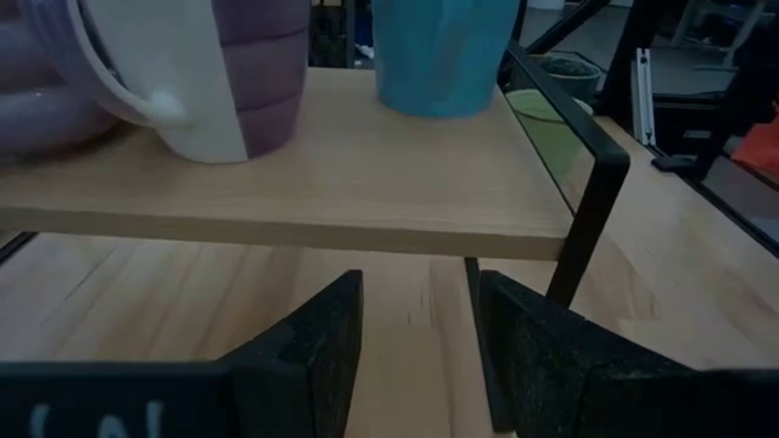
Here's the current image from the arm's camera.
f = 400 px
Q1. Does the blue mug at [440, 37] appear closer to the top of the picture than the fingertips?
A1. Yes.

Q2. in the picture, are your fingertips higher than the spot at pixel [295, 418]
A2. Yes.

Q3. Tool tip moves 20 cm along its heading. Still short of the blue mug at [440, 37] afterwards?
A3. No.

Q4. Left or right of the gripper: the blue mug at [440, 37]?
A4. Right.

